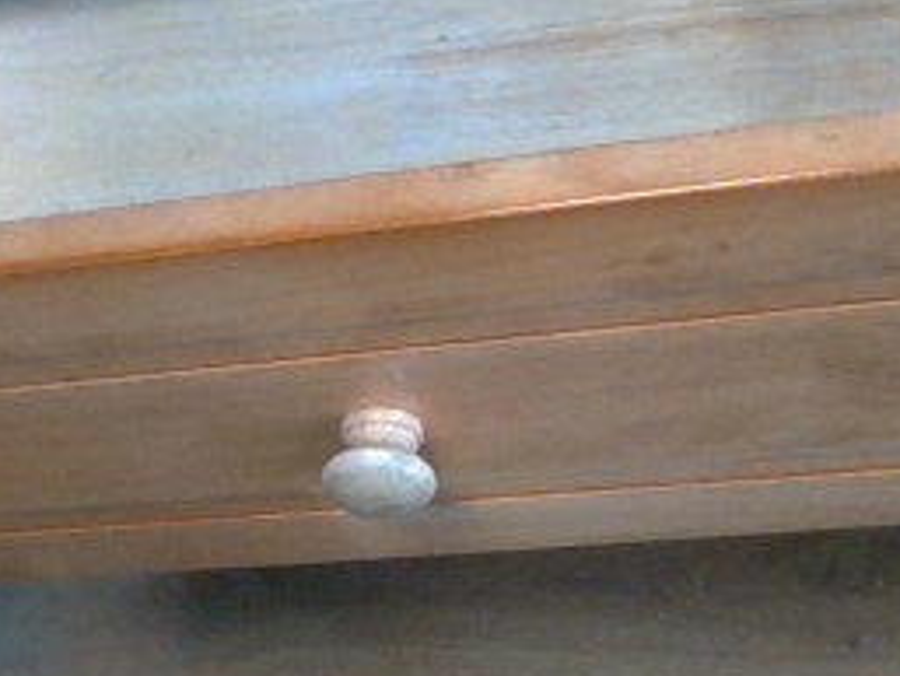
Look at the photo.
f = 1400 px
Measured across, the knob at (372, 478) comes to 0.022 meters.
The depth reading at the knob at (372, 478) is 0.300 meters.
